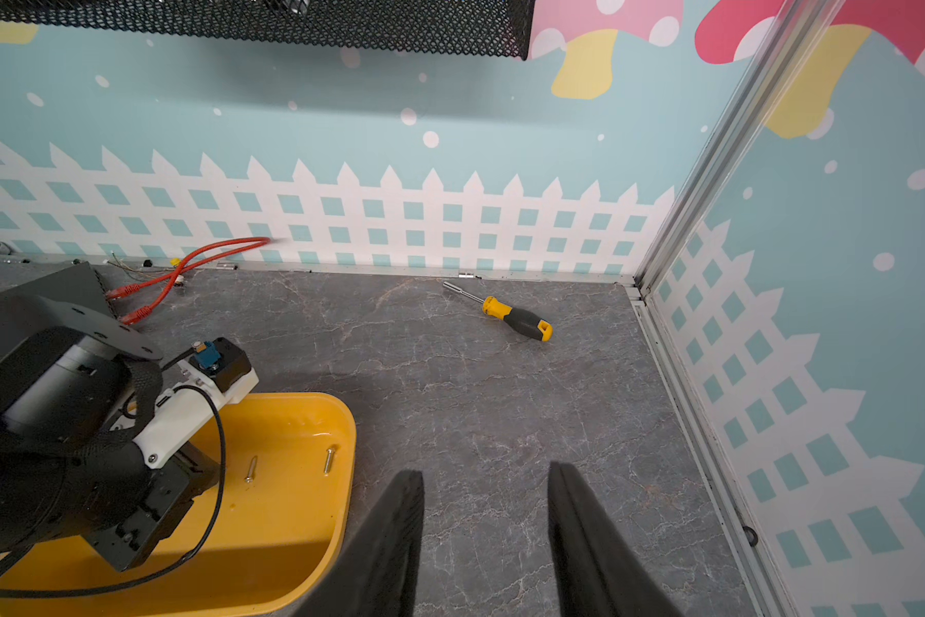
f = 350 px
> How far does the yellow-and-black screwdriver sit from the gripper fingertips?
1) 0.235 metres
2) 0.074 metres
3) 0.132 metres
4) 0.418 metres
4)
